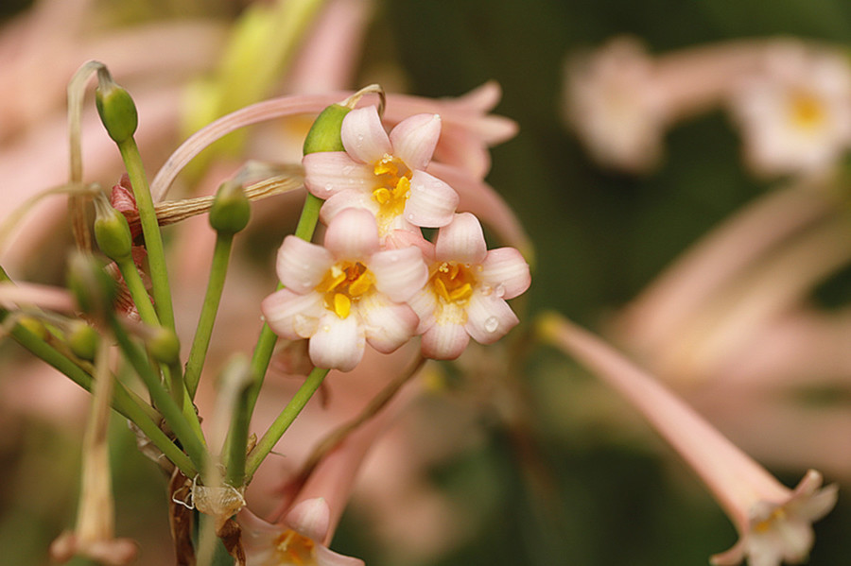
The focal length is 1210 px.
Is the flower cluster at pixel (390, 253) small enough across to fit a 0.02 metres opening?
no
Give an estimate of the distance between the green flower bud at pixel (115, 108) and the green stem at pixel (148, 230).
Estimated: 0.016 metres.
